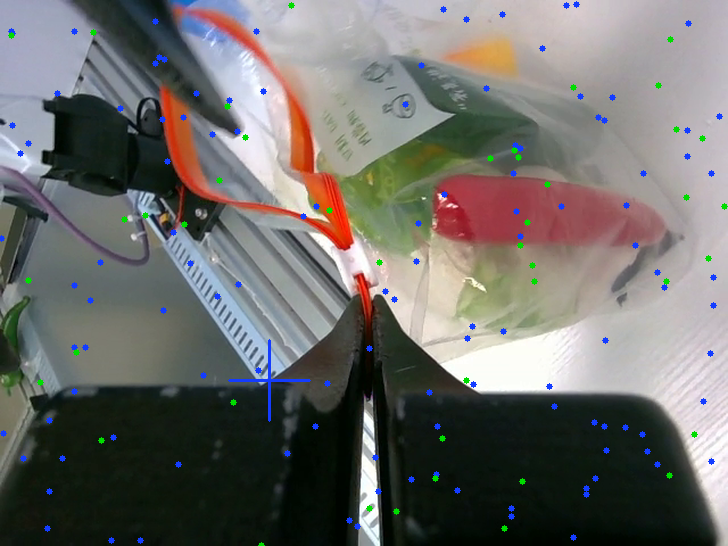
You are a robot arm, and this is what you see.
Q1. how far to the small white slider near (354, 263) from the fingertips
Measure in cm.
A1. 2cm

